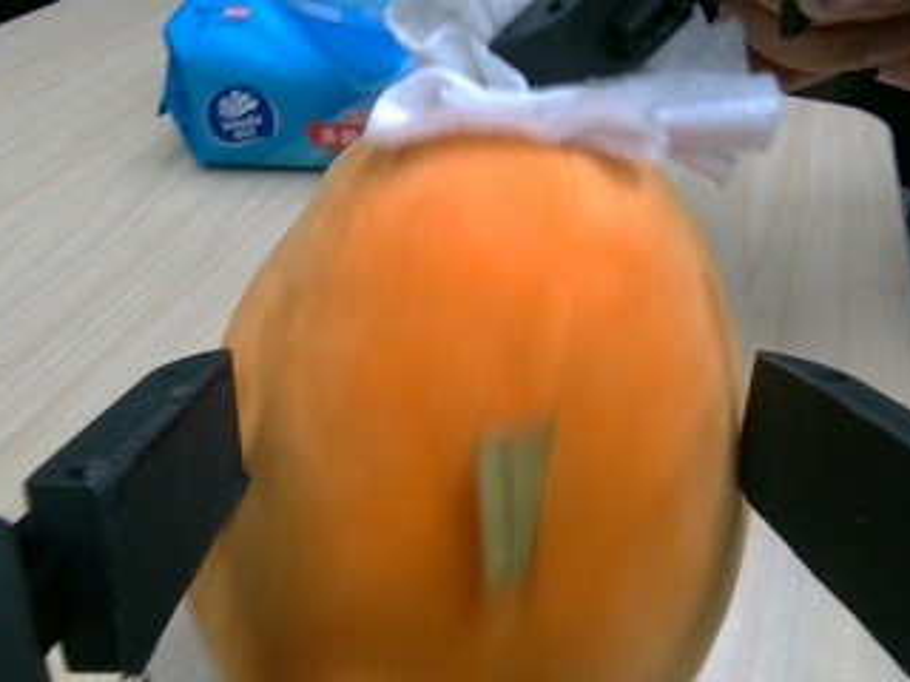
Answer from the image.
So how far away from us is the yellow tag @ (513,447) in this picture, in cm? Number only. 8.5
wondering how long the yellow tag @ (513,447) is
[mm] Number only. 21
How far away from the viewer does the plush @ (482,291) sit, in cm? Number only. 8.9
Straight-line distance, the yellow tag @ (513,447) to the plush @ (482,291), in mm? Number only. 22
